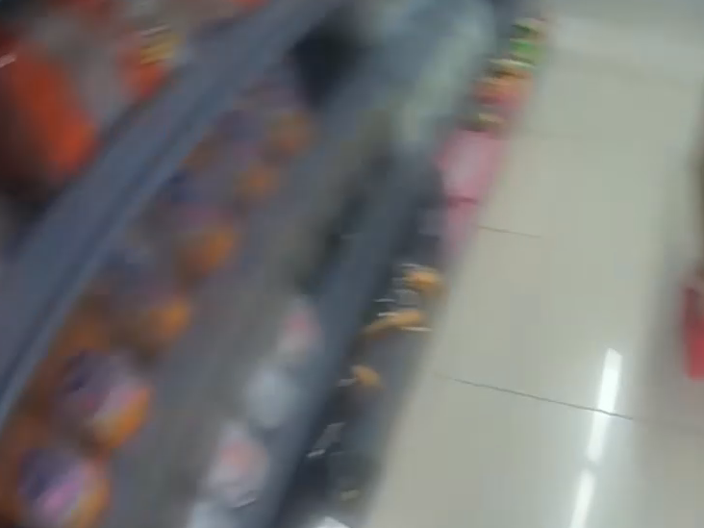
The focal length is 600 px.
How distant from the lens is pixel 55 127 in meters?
0.56

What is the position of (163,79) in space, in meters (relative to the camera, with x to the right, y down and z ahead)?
(-0.245, -0.240, 0.705)

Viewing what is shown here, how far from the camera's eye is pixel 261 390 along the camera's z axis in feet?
3.28

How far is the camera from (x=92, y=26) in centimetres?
60.2

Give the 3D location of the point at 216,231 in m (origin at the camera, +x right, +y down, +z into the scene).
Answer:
(-0.199, -0.051, 0.856)

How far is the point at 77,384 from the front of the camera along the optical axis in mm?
637

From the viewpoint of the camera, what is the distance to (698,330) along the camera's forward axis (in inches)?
57.89

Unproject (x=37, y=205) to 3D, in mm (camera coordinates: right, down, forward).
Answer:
(-326, -74, 551)

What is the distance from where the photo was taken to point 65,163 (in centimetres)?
58.1

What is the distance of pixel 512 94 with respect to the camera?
6.763 feet

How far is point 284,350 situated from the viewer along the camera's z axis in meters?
1.07

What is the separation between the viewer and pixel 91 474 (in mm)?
654
